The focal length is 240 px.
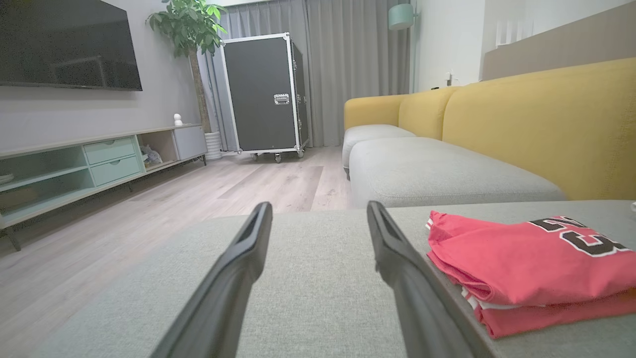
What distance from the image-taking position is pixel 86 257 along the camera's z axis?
42.95 inches

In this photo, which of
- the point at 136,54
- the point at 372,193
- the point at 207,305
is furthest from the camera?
the point at 136,54

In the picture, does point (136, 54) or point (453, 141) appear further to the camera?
point (136, 54)

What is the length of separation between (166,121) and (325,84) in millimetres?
2098

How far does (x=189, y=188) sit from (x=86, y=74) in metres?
1.104

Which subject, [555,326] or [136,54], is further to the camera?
[136,54]

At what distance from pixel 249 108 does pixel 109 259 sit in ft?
6.313

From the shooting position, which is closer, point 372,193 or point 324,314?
point 324,314

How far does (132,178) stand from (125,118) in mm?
692

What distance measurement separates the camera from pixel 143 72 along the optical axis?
7.724ft

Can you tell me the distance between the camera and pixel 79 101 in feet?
5.694

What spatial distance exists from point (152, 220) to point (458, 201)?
161.6 centimetres

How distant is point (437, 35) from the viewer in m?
2.349

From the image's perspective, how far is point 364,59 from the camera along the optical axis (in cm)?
333.8

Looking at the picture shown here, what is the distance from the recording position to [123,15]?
2022mm

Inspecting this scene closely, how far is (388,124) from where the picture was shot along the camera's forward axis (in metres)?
2.729

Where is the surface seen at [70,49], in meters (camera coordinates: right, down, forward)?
(-1.732, -0.979, 1.590)

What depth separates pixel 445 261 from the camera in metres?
0.261

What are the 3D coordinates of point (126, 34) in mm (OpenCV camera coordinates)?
(-1693, -1382, 2064)

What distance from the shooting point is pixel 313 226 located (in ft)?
1.427

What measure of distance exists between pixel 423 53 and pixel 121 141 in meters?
3.110

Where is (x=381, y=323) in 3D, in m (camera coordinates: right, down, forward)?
(0.061, 0.129, 0.231)

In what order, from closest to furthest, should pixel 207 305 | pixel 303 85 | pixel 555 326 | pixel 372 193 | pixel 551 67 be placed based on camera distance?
pixel 207 305
pixel 555 326
pixel 372 193
pixel 551 67
pixel 303 85
